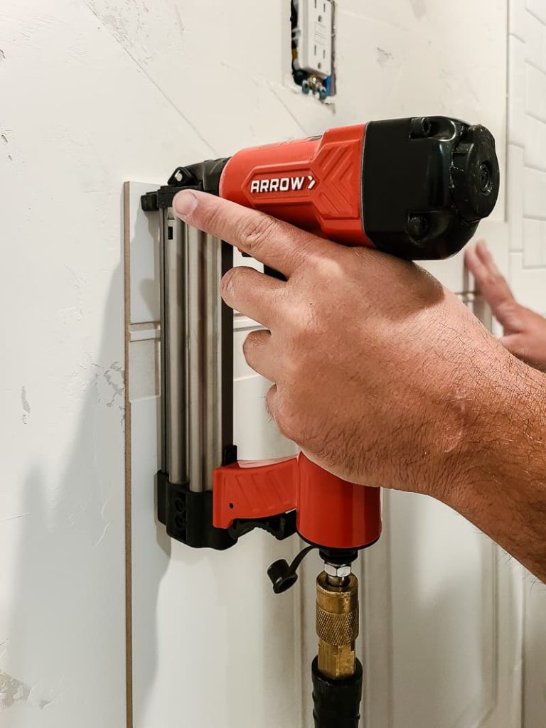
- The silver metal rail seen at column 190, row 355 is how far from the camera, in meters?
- Somewhere near 0.551 m.
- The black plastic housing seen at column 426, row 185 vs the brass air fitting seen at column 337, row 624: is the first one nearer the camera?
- Yes.
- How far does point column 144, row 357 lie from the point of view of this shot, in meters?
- Roughly 0.570 m.
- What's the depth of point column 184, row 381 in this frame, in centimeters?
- Estimated at 55.9 cm.
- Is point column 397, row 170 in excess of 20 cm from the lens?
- Yes.
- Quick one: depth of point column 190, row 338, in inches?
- Its depth is about 21.6 in.
